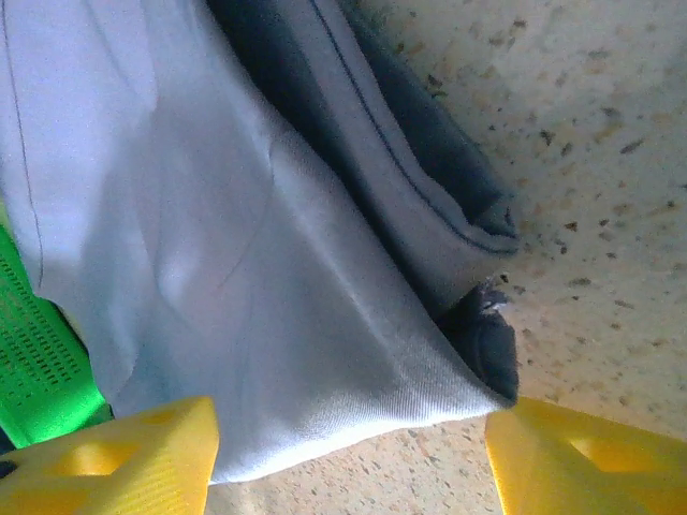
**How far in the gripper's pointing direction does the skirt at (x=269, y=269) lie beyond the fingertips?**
2.7 cm

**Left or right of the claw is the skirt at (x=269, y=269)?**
left

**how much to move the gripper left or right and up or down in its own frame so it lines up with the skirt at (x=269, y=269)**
left by 2.1 cm, then up by 2.3 cm

